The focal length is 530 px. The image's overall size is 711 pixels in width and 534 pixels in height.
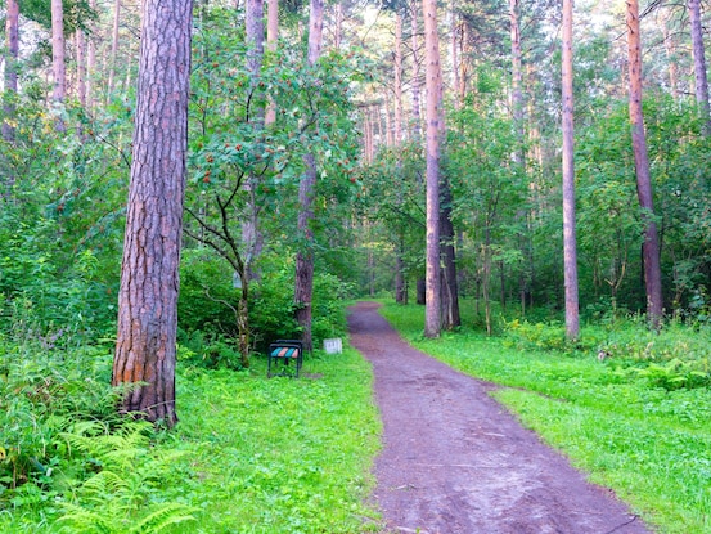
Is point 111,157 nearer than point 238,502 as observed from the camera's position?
No

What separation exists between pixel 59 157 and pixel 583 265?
22.2 meters

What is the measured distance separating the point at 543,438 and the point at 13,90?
1598 centimetres

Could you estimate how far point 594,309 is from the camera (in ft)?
74.0

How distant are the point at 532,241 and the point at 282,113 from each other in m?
16.8

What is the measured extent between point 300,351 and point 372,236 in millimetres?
22459

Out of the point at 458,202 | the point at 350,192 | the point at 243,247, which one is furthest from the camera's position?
the point at 458,202

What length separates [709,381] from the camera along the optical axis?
30.1 feet

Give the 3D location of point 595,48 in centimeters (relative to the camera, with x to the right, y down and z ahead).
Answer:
(1167, -1062, 2614)

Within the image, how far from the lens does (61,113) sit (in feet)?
28.3

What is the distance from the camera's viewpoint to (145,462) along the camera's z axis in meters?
4.24

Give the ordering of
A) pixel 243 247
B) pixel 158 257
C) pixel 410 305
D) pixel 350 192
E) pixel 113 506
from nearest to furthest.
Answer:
pixel 113 506, pixel 158 257, pixel 243 247, pixel 350 192, pixel 410 305

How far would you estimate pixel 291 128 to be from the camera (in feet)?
32.8

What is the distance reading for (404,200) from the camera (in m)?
21.8

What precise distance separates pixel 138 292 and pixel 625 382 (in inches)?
340

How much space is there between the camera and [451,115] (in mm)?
20697

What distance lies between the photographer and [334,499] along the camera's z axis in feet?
14.5

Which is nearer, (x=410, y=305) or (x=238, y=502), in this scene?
(x=238, y=502)

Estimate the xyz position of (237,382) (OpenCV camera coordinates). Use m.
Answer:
(-2.03, 1.98, 9.02)

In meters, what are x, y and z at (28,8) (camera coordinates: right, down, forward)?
(-10.19, -8.06, 16.19)

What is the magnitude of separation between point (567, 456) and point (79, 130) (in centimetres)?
924

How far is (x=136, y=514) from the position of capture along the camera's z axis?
11.5 feet

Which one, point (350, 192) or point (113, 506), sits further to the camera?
point (350, 192)
